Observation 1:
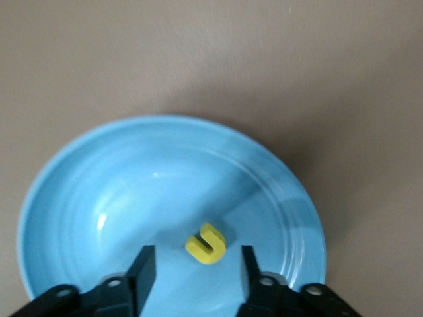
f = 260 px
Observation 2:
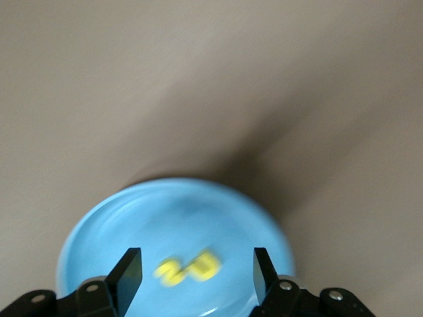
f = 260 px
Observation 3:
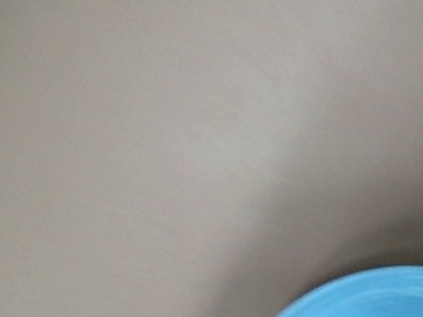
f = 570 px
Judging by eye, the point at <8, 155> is 347 mm from the camera.
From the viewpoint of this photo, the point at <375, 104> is 304 mm away.
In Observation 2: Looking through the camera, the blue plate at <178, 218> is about 220 mm away.
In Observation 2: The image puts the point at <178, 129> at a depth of 206 mm.
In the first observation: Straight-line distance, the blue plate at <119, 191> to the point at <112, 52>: 89 mm.
